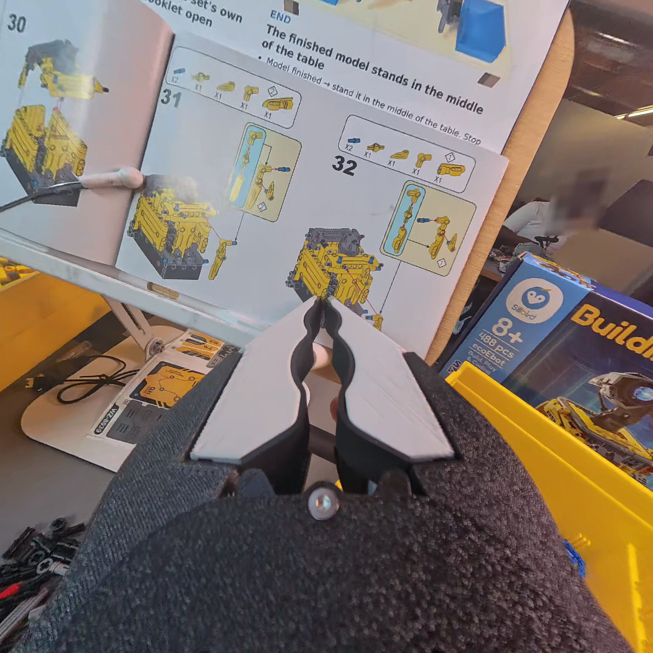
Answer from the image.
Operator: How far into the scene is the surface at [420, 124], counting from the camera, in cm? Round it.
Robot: ~14 cm
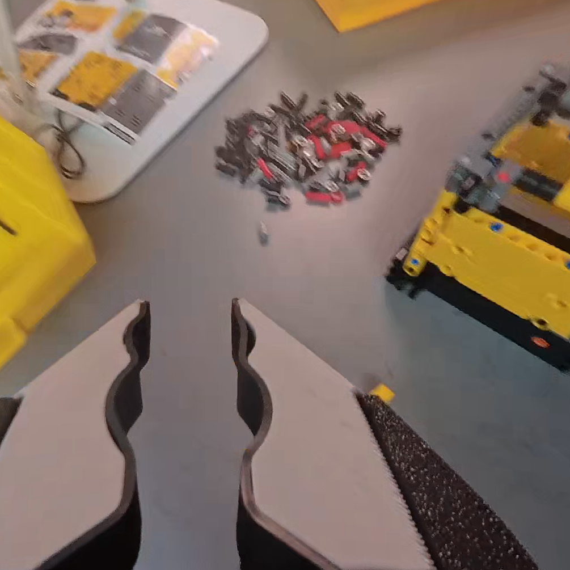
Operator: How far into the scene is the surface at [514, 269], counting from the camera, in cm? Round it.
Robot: ~23 cm
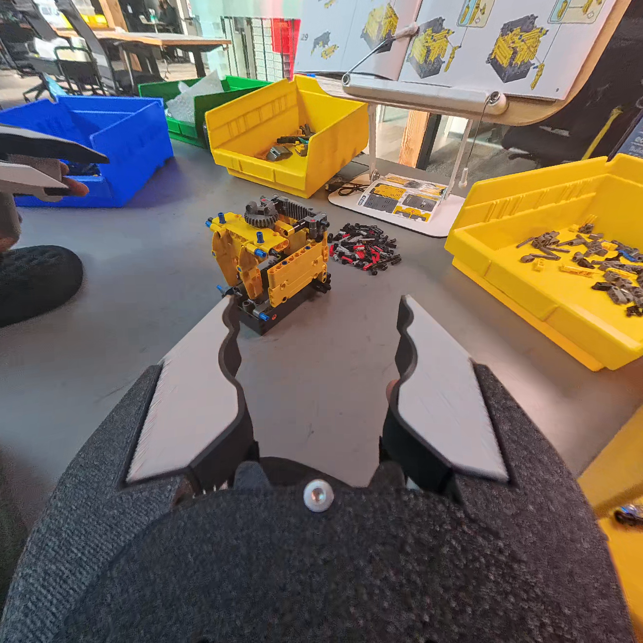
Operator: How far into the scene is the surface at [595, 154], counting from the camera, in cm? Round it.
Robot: ~156 cm
